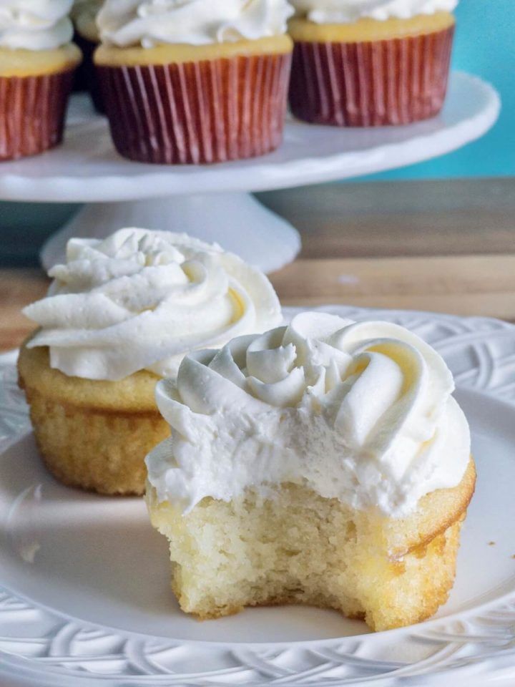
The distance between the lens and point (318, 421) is 36 cm.
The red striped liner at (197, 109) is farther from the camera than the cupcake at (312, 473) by 20 cm.
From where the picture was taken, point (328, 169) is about 54 cm away.
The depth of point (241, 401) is 37 cm.
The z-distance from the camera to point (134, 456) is 44 cm.
